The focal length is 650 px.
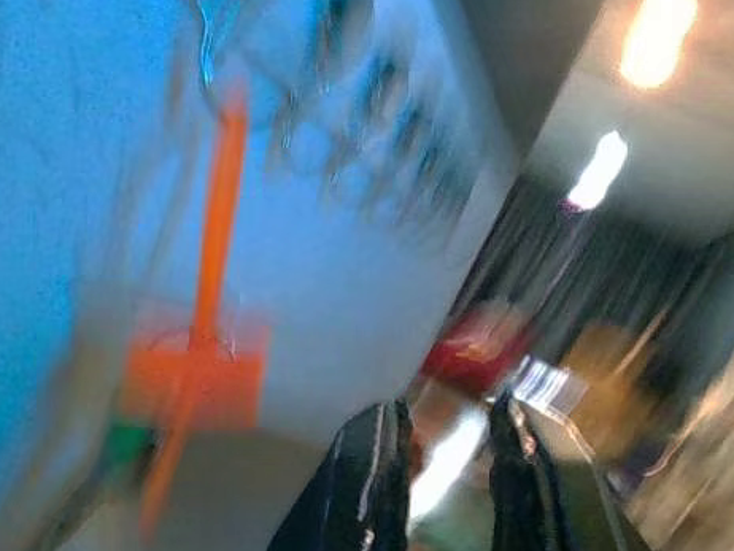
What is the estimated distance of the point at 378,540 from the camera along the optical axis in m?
0.079

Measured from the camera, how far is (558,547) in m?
0.075

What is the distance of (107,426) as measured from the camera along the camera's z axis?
158 mm

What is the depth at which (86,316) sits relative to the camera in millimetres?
136

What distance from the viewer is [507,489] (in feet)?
0.295

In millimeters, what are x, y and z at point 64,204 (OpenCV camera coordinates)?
(-55, -13, 116)

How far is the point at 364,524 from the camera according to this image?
3.17 inches

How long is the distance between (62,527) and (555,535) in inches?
5.42

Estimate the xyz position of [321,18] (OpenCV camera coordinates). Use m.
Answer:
(-0.011, -0.061, 0.154)

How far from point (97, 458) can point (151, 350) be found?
32 mm

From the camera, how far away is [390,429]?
102mm

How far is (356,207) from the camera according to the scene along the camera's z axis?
9.94 inches

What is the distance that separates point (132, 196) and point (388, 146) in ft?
0.441

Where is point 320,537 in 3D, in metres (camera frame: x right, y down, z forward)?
(-0.006, 0.032, 0.078)

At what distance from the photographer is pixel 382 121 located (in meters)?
0.230

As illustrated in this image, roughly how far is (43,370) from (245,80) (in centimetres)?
7.5
